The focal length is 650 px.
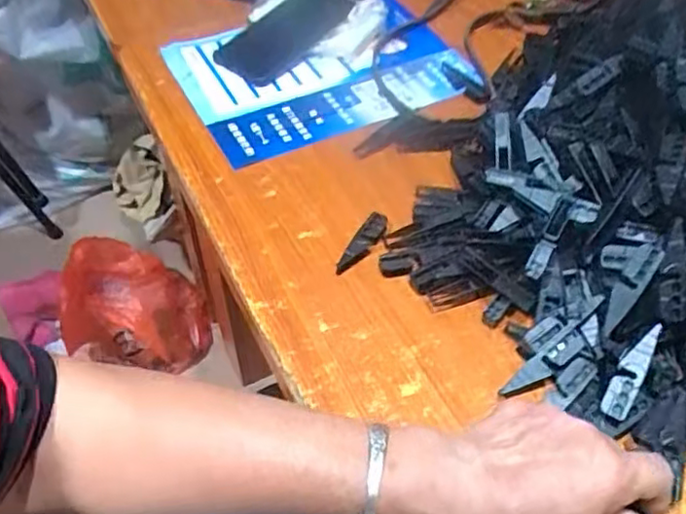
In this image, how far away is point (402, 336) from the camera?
46.8cm

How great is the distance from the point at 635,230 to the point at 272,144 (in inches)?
12.58

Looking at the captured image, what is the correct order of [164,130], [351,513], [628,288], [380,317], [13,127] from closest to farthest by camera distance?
1. [351,513]
2. [628,288]
3. [380,317]
4. [164,130]
5. [13,127]

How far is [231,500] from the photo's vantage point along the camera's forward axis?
1.060 feet

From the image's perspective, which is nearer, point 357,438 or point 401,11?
point 357,438

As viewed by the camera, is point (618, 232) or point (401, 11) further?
point (401, 11)

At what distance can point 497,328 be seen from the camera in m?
0.471

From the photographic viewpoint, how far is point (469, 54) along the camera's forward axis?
764 mm

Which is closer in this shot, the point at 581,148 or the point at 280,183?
the point at 581,148

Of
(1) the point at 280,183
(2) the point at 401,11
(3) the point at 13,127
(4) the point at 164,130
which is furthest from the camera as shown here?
(3) the point at 13,127

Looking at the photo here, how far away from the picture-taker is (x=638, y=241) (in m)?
0.435

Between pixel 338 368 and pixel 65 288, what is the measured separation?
70.9cm

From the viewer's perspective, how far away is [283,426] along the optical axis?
32.6 centimetres

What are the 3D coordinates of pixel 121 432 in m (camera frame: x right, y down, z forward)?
(-0.108, 0.086, 0.314)

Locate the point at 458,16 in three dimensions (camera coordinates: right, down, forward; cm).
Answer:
(14.2, -29.6, 79.5)

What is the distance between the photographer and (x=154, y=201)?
1142 millimetres

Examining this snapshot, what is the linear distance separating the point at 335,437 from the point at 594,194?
0.277 meters

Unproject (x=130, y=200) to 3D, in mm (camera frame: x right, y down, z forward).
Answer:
(-389, -104, 1182)

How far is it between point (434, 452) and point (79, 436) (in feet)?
0.571

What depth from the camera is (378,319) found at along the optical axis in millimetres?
475

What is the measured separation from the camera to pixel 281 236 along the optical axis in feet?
1.719

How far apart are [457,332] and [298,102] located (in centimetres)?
29.2

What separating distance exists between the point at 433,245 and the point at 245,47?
0.353m
